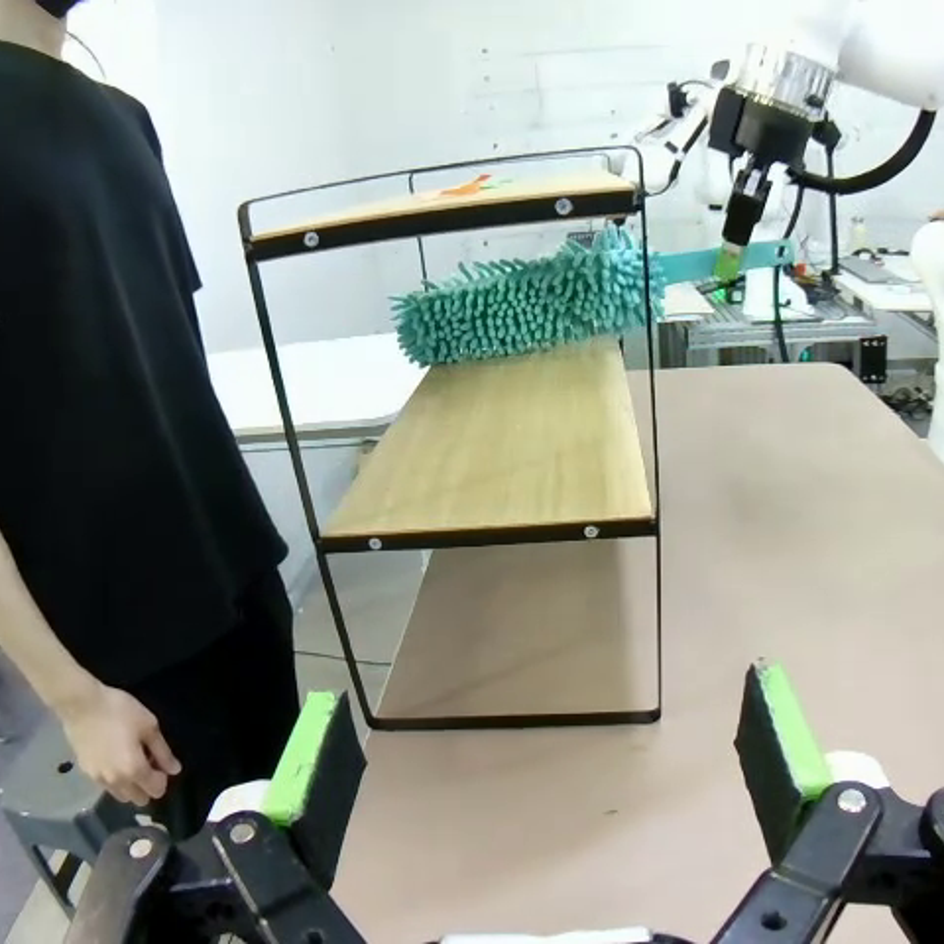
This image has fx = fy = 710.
Question: If this photo were rotated a quarter turn clockwise, which part would the black short-sleeved T-shirt @ column 30, row 276 end up in, top or bottom?
Answer: top

Question: Suppose you stand behind the camera facing the same way. Which shoulder, right or left, is the black short-sleeved T-shirt @ column 30, row 276 closer to?
Answer: left

